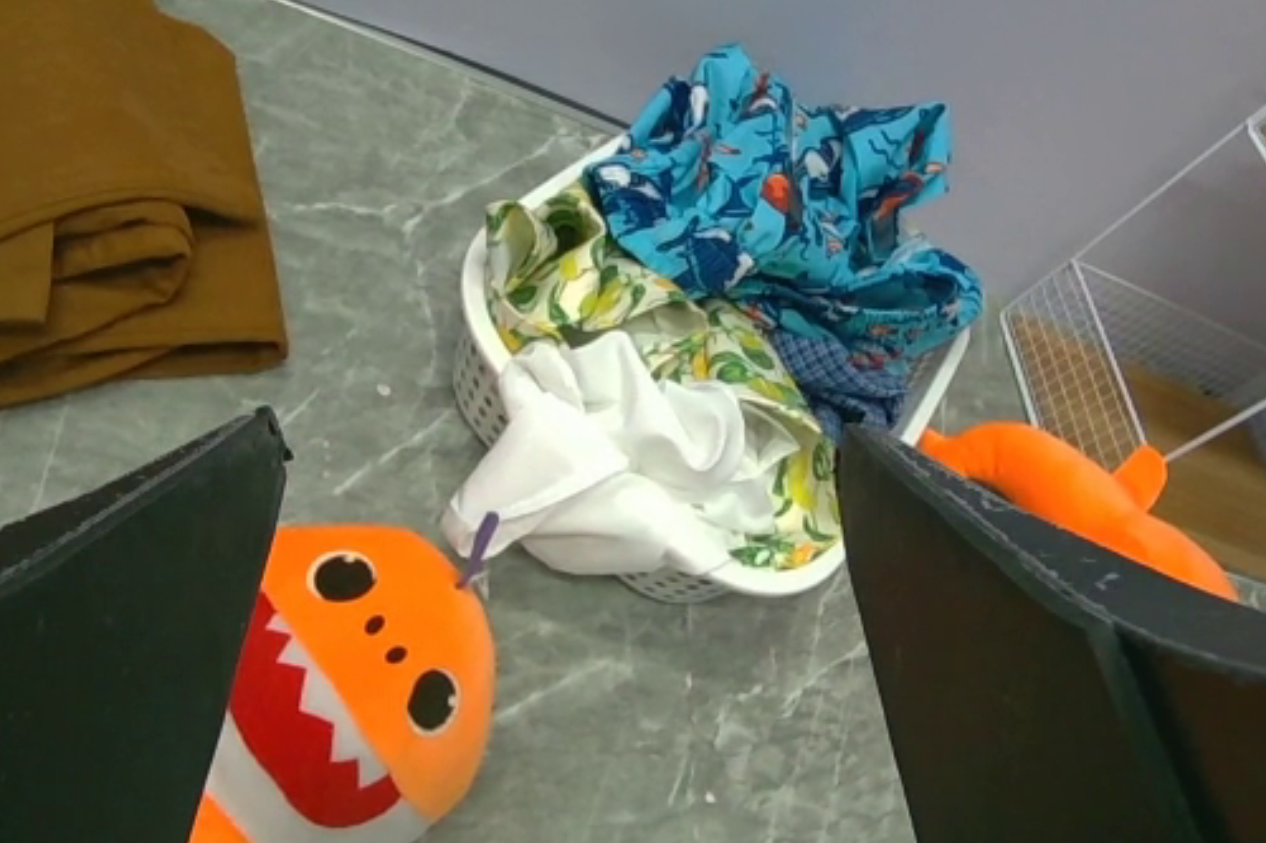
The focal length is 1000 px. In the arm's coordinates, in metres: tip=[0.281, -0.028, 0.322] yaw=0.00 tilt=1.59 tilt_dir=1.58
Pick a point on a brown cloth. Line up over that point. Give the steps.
Brown cloth: at (29, 218)
Spot straight below the gripper: (228, 815)
Error right in the image ≈ -0.132 m
Error up in the image ≈ 0.205 m
Image right, in the arm's axes = (cos(yaw), sin(yaw)) = (cos(0.00), sin(0.00)) = (1.000, 0.000)
Image up, in the arm's axes = (-sin(yaw), cos(yaw)) = (0.000, 1.000)
Move = error right × image right + error up × image up = -0.132 × (1.000, 0.000) + 0.205 × (0.000, 1.000) = (-0.132, 0.205) m
New position = tip + move = (0.281, -0.028) + (-0.132, 0.205) = (0.149, 0.177) m
Distance to move = √((-0.132)² + 0.205²) = 0.244 m
Lined up before moving (within 0.02 m)? 0.244 ≥ 0.02, so no
